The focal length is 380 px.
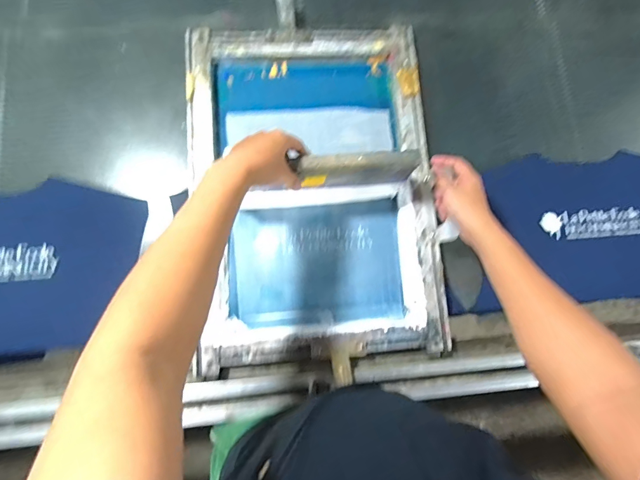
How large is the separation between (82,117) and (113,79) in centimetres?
8.5

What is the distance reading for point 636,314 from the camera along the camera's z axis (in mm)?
1473

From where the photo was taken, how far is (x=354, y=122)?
68.2 centimetres

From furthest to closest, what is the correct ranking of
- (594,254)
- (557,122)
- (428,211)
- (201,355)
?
(594,254)
(557,122)
(428,211)
(201,355)

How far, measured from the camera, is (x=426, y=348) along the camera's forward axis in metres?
0.60

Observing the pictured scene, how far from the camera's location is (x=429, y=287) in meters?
0.62

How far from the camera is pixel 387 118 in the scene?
2.257ft

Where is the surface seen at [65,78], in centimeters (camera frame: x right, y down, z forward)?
(-43.7, -27.7, 65.5)

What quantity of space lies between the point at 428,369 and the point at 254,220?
0.37m

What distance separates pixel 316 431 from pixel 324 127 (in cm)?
49.6

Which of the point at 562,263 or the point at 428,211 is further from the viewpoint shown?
the point at 562,263

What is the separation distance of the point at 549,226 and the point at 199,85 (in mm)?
657

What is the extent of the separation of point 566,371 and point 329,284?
0.35m

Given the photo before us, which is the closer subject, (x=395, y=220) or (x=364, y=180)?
(x=364, y=180)

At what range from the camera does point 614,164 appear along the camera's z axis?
71.5 centimetres

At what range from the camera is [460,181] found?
0.58 metres

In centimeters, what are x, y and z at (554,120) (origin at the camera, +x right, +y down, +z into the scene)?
(44.9, -22.9, 73.1)

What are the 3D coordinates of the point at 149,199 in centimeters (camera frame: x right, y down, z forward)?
(-28.3, -6.8, 63.4)

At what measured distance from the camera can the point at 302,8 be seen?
72.7 centimetres

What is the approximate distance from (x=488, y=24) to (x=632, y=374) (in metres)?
0.68

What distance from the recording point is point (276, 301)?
2.046 feet

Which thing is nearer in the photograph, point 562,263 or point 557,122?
point 557,122

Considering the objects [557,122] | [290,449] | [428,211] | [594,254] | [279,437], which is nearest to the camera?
[290,449]
